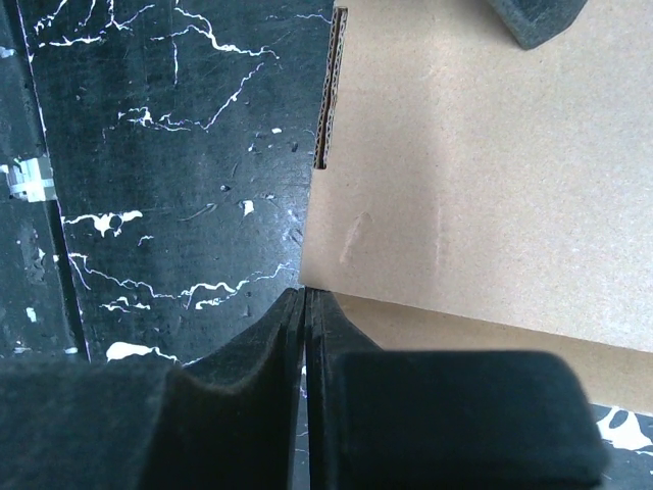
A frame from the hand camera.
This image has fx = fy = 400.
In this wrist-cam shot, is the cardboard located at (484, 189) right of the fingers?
yes
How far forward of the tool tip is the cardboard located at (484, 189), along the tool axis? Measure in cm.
approx. 0.7 cm
